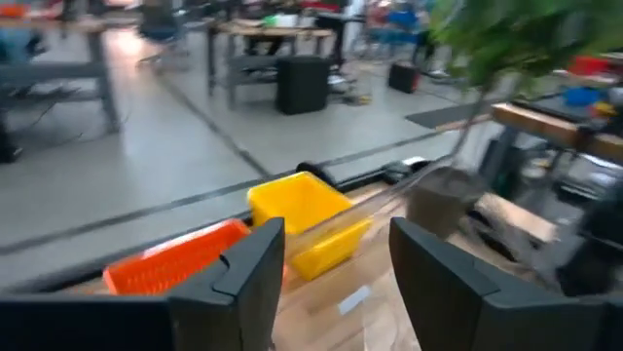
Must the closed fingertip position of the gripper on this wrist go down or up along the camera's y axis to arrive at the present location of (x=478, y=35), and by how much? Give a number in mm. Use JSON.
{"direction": "up", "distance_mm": 180}

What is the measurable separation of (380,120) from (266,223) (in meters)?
3.67

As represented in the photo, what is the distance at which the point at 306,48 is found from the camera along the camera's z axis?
379.3cm

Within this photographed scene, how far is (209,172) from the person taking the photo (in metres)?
2.30

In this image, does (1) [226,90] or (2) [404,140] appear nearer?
(2) [404,140]

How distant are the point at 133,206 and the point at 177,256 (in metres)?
1.77

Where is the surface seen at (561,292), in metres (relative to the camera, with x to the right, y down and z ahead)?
(0.341, 0.157, 0.429)

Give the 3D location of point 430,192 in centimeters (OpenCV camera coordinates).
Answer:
(17.6, 2.2, 47.3)

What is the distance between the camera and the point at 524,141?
1.55 m

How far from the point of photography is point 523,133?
4.768 ft

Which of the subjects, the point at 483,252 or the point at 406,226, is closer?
the point at 406,226

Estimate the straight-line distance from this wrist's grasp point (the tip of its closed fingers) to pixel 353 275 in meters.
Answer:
0.36

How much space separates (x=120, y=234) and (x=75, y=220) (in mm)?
289

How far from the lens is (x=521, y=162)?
170.6 cm

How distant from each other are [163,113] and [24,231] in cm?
181.0

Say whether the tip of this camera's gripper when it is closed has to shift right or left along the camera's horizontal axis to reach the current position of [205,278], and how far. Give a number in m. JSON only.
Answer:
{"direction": "left", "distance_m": 0.032}

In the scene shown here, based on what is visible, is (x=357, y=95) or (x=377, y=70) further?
(x=377, y=70)

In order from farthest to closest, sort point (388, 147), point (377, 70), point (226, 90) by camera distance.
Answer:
point (377, 70) → point (226, 90) → point (388, 147)

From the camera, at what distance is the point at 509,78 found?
0.39 meters

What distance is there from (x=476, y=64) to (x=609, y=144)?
117.9cm

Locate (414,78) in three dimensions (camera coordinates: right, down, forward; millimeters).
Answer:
(1435, -1418, 4483)

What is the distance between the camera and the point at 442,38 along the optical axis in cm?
41.6

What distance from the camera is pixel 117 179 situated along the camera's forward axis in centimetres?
208.5

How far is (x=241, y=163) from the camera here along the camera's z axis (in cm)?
246.6

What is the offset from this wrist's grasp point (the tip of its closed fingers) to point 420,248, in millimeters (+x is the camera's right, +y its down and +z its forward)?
(18, -1, -28)

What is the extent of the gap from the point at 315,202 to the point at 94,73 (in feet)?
9.28

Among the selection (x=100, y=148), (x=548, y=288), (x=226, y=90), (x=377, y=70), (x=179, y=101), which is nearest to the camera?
(x=548, y=288)
